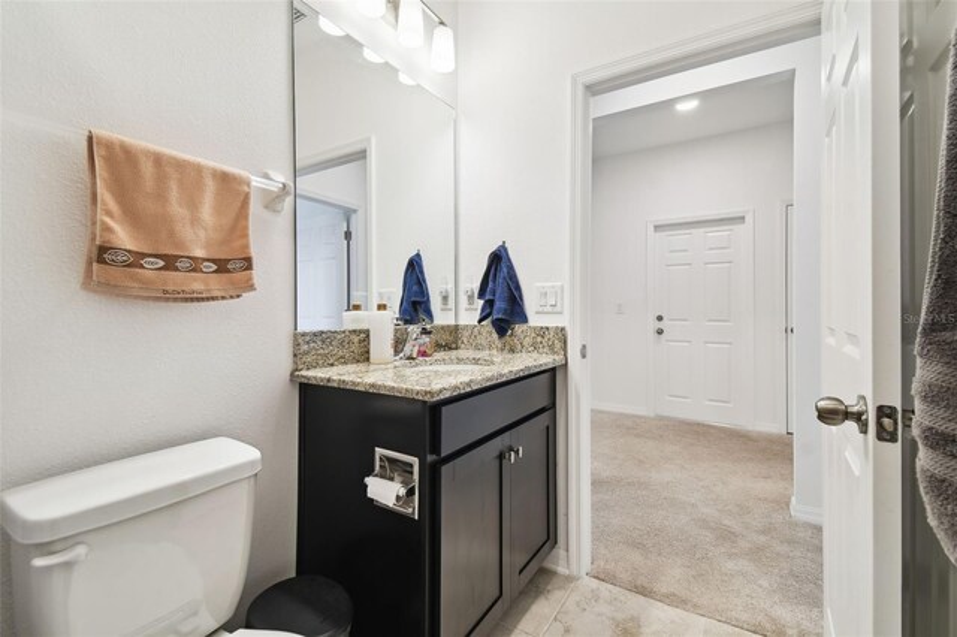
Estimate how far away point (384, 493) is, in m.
1.087
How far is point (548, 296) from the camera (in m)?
1.793
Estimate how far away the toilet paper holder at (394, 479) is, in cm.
110.9
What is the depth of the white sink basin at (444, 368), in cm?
161.2
